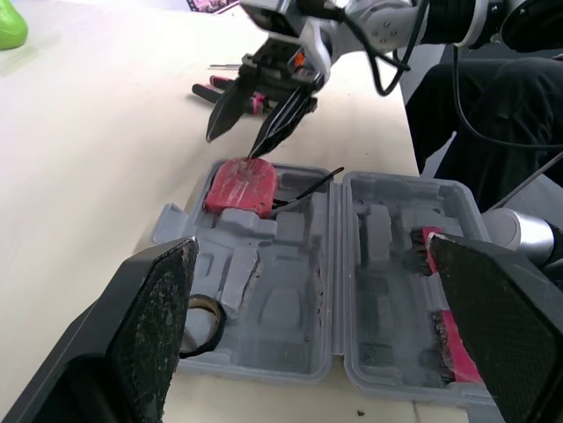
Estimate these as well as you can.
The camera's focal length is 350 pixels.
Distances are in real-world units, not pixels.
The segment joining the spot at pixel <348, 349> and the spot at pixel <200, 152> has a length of 250 mm.
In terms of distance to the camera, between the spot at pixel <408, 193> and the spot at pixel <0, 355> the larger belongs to the spot at pixel <408, 193>.
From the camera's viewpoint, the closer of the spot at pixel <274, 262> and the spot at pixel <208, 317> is the spot at pixel <208, 317>.
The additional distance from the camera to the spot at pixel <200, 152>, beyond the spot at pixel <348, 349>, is 160 mm.
